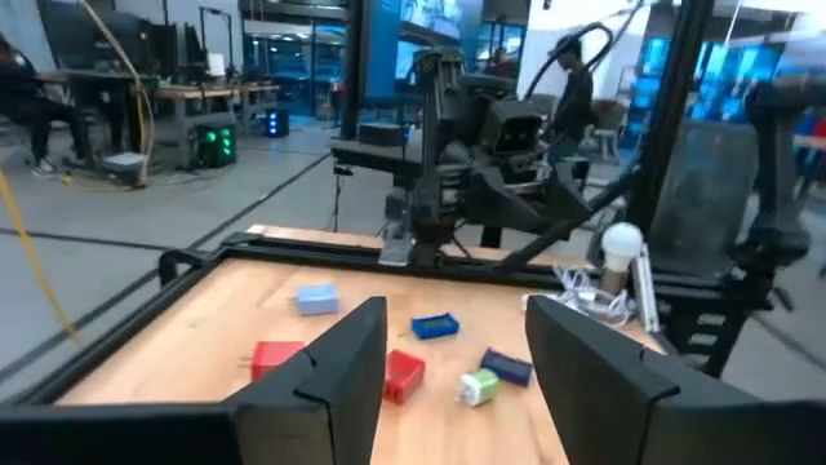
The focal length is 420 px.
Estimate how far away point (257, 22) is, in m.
5.240
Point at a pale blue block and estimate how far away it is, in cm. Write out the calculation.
Position in the image: (316, 296)
Edge pixels: (297, 299), (337, 299)
Apparent size = 337 - 297 = 40 px
True size ≈ 5.8 cm
Distance from the camera = focal length × true size / apparent size = 420 × 5.8 / 40 = 60.9 cm
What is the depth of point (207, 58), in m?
4.738
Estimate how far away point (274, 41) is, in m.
5.354
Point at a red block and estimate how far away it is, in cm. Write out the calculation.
Position in the image: (403, 367)
Edge pixels: (393, 401), (409, 355)
Apparent size = √((409 - 393)² + (401 - 355)²) = 49 px
True size ≈ 5.5 cm
Distance from the camera = focal length × true size / apparent size = 420 × 5.5 / 49 = 47.1 cm
